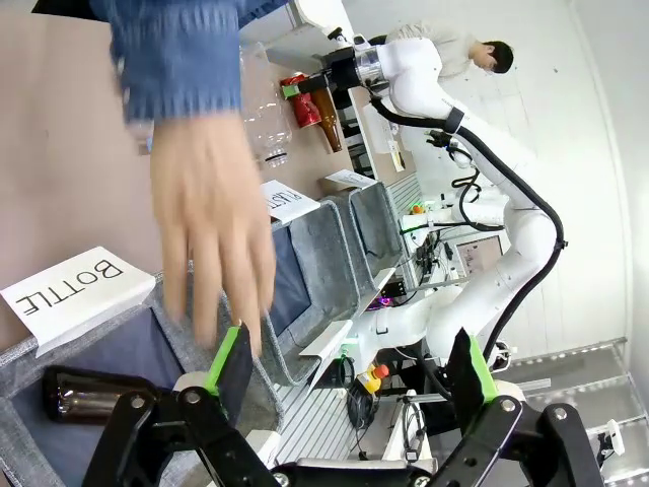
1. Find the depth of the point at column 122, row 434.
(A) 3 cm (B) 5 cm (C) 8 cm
(C)
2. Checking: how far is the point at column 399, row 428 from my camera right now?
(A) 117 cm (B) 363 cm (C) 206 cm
(A)
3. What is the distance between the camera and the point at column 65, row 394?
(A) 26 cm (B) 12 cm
(A)
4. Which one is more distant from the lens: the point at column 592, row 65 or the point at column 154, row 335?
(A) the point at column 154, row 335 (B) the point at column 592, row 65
(B)
